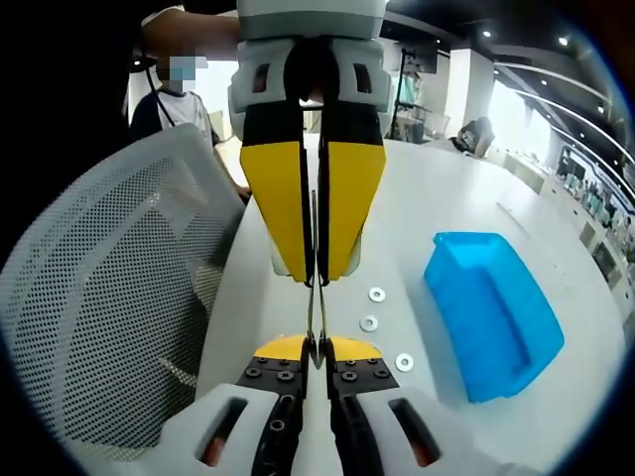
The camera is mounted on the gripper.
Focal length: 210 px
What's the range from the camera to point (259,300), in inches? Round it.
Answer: 7
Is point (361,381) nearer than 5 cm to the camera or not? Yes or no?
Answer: No.
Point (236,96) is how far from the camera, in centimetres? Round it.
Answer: 7
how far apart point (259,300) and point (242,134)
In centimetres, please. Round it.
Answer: 15
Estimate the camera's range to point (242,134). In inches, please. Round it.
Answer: 3
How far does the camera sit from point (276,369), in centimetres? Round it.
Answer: 7
